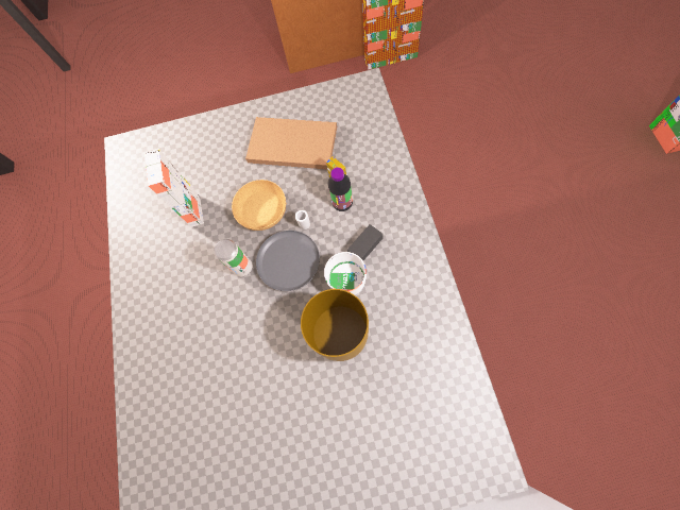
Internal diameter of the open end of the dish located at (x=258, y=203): 14.1 centimetres
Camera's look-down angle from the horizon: 70 deg
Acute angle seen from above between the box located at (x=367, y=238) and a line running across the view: 49 deg
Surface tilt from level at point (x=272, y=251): 1 deg
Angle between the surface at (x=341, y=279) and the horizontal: 0 deg
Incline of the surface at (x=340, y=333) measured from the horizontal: 0 deg
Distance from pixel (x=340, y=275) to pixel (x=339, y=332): 14.0 centimetres
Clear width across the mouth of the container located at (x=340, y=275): 9.4 centimetres
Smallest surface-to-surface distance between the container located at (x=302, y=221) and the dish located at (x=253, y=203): 4.0 centimetres
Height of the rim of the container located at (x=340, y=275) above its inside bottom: 6.6 centimetres
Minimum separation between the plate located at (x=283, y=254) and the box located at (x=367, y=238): 7.1 centimetres
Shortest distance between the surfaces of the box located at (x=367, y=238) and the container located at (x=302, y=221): 12.7 centimetres
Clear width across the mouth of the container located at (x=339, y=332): 13.5 centimetres
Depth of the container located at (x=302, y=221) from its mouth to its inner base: 5.2 centimetres
